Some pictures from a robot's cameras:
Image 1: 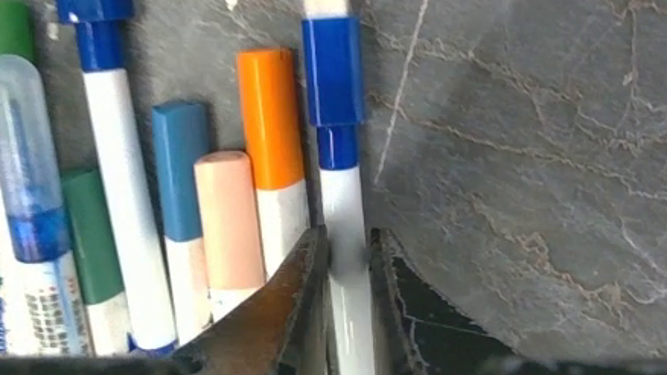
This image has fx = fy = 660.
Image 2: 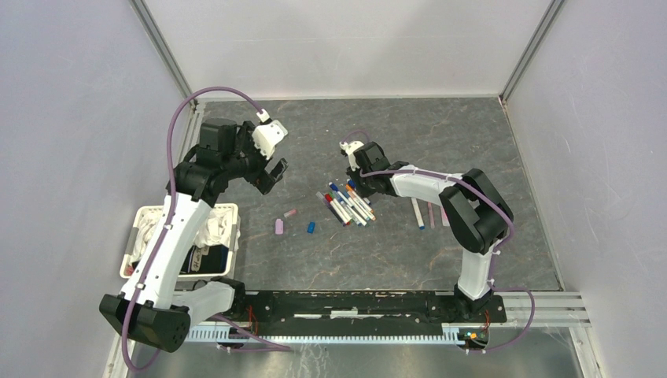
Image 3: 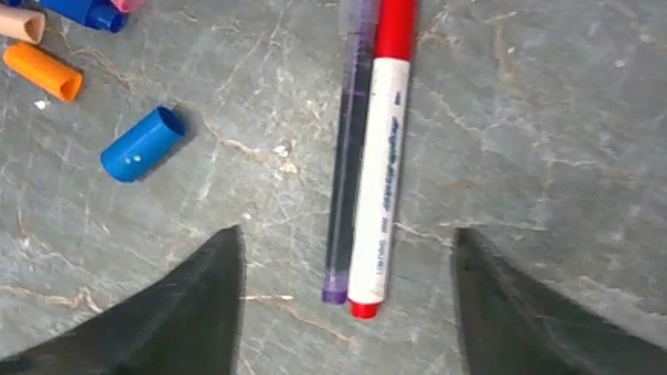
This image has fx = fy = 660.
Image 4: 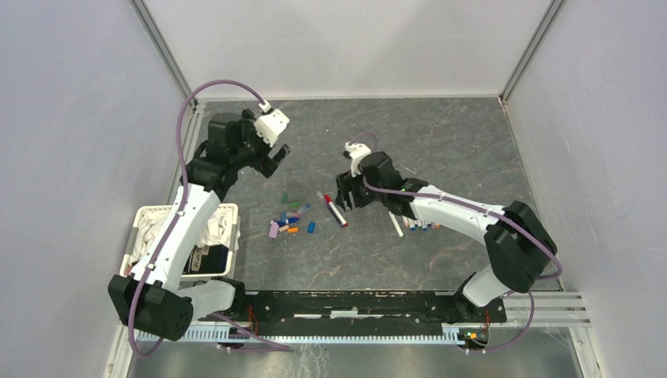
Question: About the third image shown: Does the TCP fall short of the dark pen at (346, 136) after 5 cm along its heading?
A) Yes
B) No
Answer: A

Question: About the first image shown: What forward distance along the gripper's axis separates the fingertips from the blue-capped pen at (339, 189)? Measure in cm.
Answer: 0.7 cm

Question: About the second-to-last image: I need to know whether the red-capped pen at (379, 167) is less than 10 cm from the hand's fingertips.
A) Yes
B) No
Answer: A

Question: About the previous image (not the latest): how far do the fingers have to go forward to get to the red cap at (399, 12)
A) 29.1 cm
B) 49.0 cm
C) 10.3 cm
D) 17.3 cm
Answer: C

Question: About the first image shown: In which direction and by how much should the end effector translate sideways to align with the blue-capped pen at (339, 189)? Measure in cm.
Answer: Left: 0.2 cm

